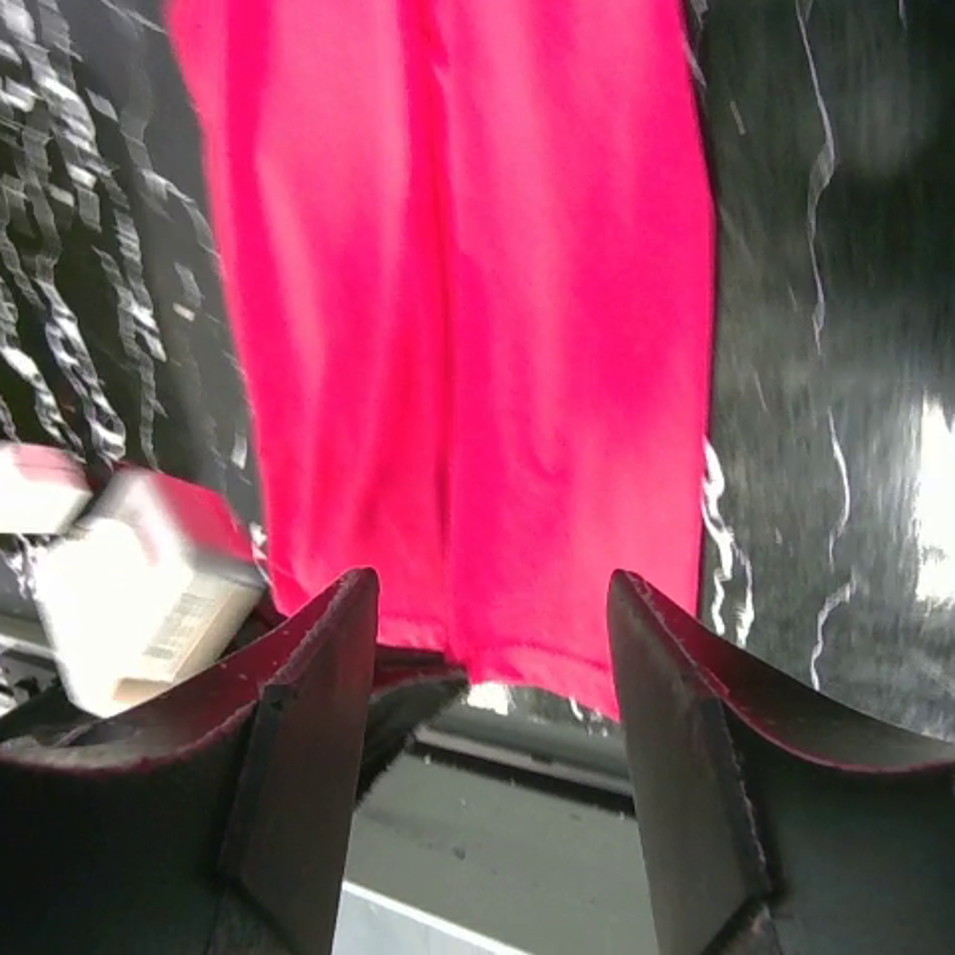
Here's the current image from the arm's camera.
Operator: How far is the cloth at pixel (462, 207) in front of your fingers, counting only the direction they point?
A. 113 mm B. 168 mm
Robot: B
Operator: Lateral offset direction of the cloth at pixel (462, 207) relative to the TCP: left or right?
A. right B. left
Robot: B
